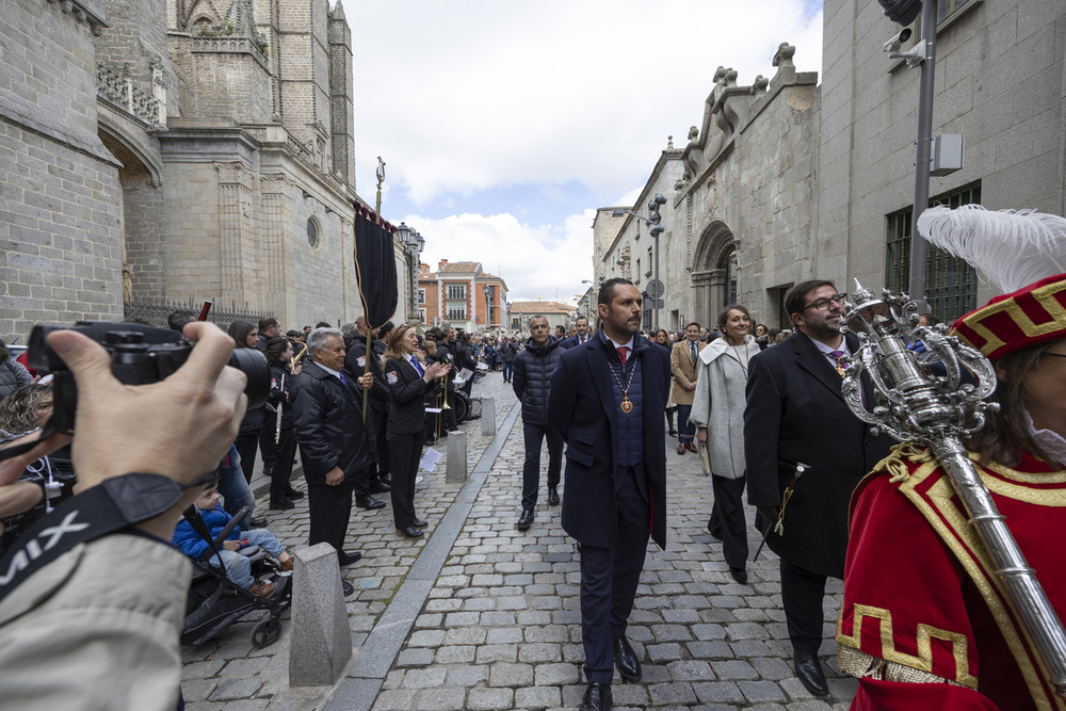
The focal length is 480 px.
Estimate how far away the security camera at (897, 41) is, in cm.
489.1
